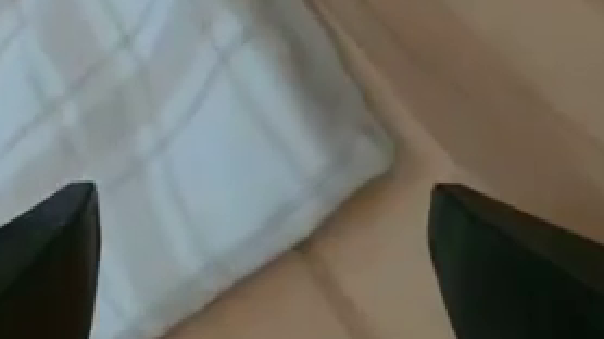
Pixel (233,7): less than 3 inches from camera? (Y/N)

N

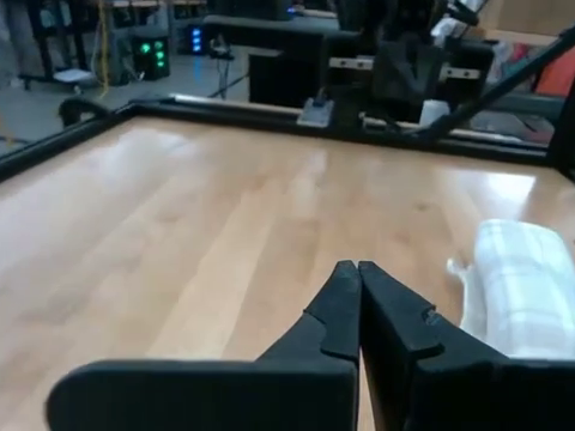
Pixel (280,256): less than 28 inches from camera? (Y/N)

Y

